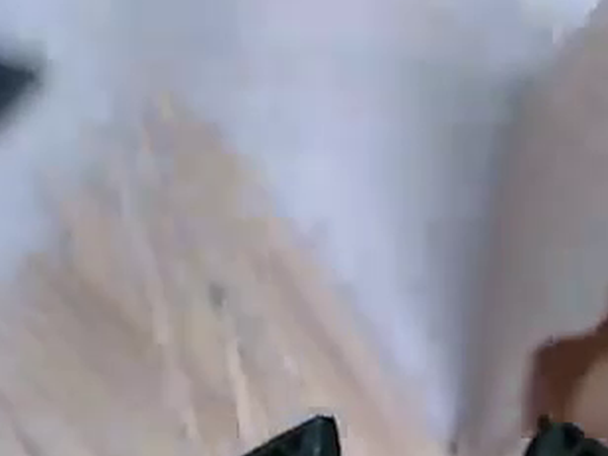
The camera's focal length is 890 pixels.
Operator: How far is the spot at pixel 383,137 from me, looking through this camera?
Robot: 28.2 centimeters.
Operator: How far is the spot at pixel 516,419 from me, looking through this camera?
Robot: 21.8 centimeters.
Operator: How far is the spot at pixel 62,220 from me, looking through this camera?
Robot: 27.1 centimeters.
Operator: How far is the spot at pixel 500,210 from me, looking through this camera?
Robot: 27.4 centimeters.
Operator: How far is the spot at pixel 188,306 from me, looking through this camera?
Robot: 26.8 centimeters.
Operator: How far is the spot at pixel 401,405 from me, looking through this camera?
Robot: 27.0 centimeters.
